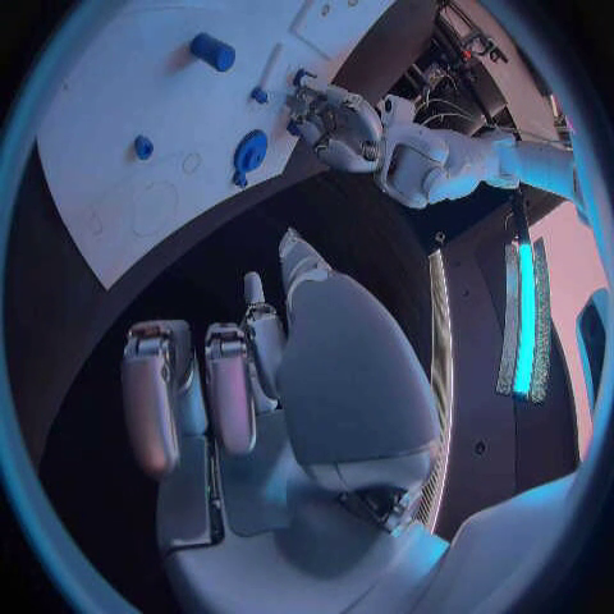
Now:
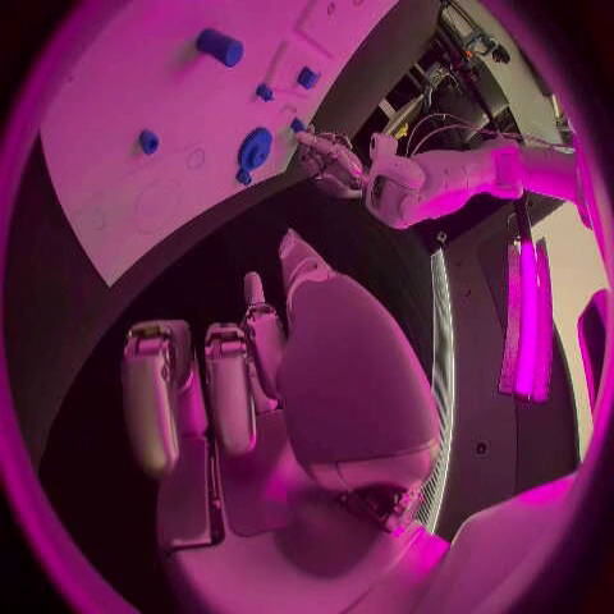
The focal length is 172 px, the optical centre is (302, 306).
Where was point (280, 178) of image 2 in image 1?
[279, 179]
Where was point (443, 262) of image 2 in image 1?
[441, 263]
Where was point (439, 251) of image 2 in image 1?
[437, 252]
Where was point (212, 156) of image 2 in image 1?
[209, 160]
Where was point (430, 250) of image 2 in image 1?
[429, 250]
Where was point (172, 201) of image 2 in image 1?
[168, 204]
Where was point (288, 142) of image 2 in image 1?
[285, 144]
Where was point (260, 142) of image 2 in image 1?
[256, 145]
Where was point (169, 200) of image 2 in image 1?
[166, 203]
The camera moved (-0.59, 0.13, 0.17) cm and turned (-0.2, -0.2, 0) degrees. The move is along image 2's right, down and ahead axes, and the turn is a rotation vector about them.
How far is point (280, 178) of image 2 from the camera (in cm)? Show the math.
Same point in image 1: (279, 179)
Lens distortion: too large to triangulate
Depth by eye ≈ 39.4 cm
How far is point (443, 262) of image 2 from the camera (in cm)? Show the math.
Same point in image 1: (441, 263)
Lens distortion: too large to triangulate
Depth by eye ≈ 202.0 cm
